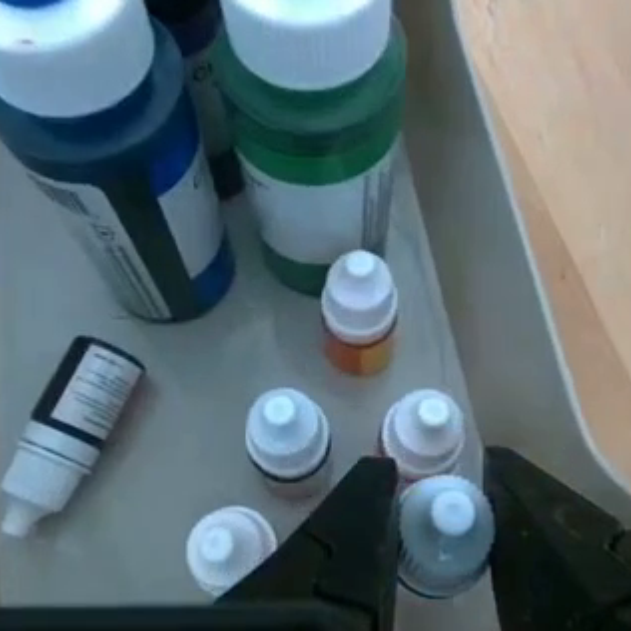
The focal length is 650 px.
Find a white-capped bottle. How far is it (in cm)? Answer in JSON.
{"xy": [234, 536], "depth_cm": 12.3}
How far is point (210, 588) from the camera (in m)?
0.126
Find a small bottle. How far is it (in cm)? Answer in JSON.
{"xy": [96, 378], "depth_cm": 15.1}
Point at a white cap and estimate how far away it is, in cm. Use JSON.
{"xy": [60, 52], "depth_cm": 9.1}
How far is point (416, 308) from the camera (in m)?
0.183
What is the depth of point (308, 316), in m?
0.180
